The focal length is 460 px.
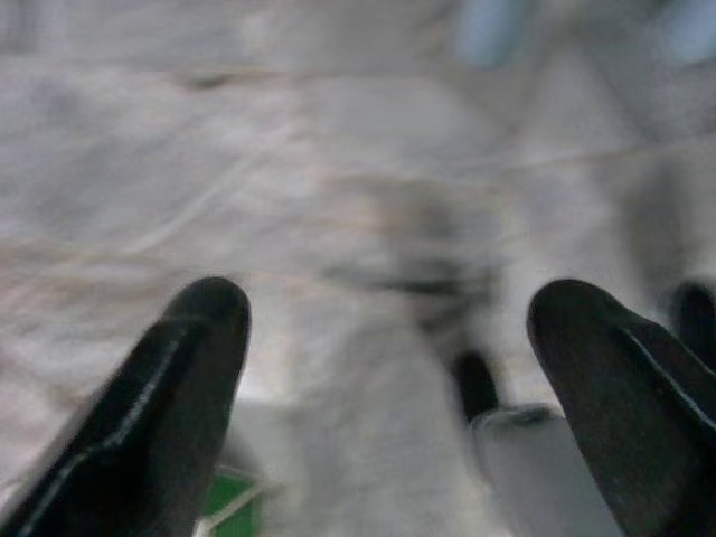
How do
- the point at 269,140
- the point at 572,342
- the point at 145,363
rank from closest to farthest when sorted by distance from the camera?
the point at 145,363 → the point at 572,342 → the point at 269,140

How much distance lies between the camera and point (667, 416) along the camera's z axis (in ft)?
0.202

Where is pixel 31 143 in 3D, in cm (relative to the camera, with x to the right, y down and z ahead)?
(-62.5, -24.0, 85.8)

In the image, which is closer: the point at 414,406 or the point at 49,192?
the point at 414,406

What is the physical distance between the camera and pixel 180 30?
2.722ft

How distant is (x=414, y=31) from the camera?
0.811 m

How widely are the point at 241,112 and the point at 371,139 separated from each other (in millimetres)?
239

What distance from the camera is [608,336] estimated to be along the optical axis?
0.075m

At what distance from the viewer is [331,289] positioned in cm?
67.8

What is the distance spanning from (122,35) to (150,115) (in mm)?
166

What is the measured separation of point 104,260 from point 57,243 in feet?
0.345

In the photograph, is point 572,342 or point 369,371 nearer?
point 572,342

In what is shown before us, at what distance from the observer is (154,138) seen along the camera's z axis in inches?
32.50

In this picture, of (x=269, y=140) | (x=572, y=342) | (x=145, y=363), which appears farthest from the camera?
(x=269, y=140)

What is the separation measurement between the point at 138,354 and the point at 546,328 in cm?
7.6

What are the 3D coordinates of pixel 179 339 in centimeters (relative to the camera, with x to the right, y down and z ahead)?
(-2.8, 1.1, 7.0)

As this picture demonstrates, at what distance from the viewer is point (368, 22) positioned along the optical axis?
814 mm

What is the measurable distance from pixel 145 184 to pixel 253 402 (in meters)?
0.443

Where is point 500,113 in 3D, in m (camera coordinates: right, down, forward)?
(0.238, -0.271, 0.789)

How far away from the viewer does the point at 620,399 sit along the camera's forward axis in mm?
71

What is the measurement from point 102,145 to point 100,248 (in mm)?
191

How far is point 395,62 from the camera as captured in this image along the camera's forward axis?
2.652 feet

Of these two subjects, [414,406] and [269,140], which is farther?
[269,140]
